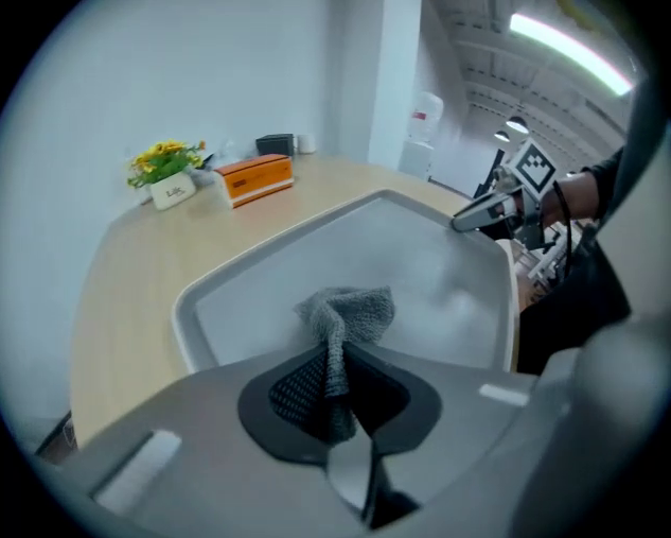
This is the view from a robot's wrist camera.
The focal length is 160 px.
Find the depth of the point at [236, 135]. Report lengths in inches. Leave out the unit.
19.9
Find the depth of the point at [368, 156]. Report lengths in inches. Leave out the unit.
35.3
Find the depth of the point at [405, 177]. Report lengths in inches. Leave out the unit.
18.9
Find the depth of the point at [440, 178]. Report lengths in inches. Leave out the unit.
129.1
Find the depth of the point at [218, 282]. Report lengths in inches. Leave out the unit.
5.6
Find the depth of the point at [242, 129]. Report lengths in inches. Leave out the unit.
19.9
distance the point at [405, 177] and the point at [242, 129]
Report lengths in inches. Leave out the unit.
28.4
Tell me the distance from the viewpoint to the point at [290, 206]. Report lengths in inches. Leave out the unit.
11.5
